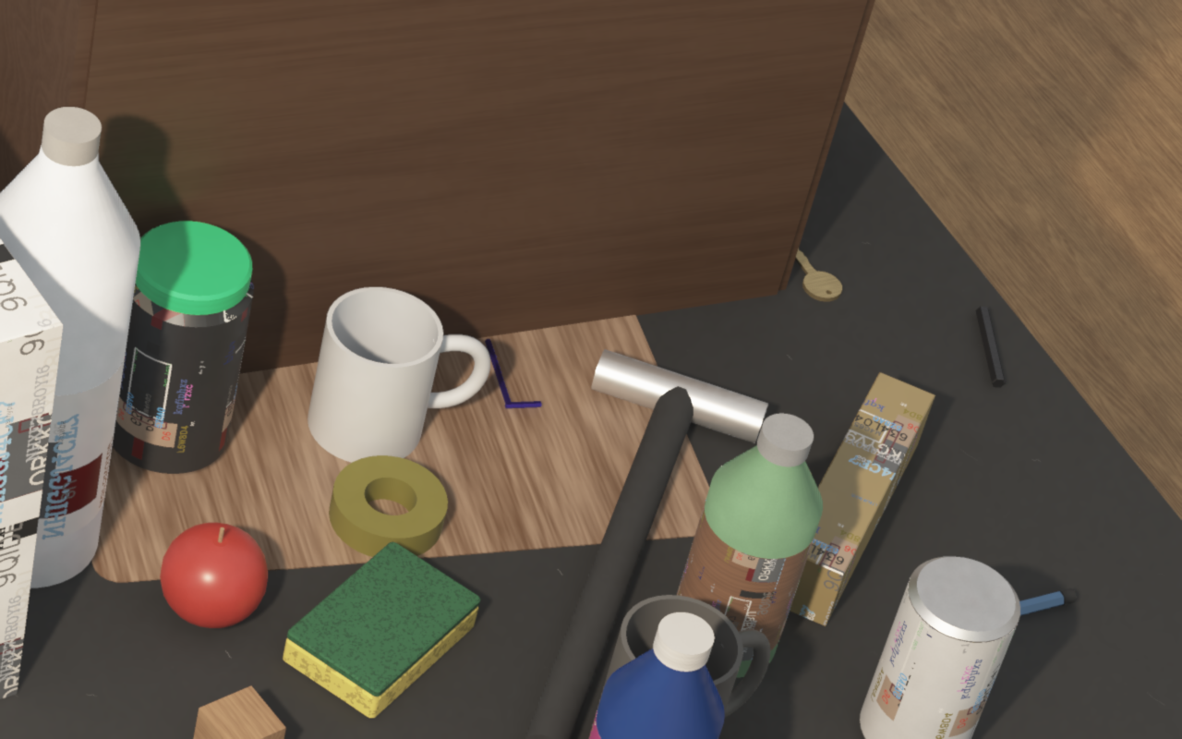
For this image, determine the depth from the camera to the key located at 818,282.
Around 2.36 metres.
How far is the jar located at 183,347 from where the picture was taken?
2.04 metres or so.
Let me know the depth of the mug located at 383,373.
The depth is 2.10 metres.
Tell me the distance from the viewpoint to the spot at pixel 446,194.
2.15 metres, roughly.
